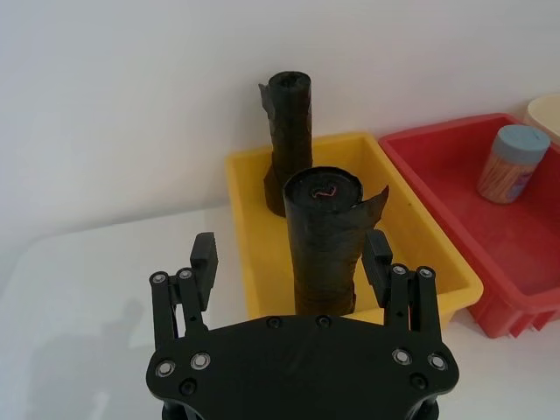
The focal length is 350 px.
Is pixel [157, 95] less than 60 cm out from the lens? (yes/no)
yes
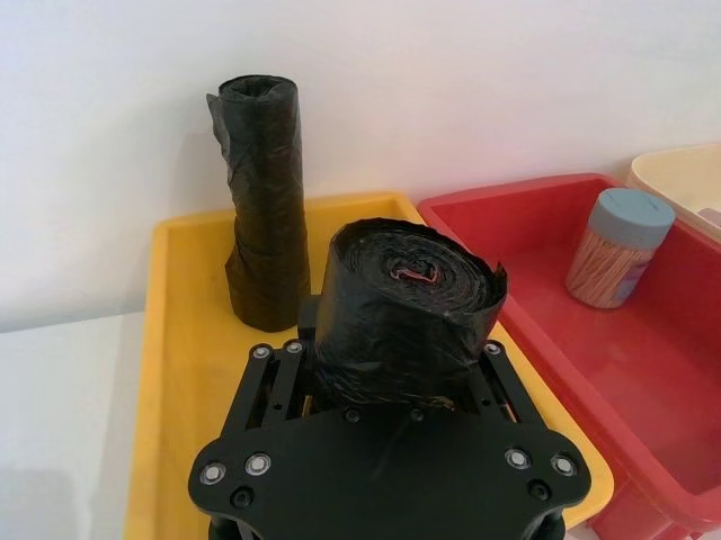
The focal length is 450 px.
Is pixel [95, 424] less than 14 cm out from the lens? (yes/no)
no
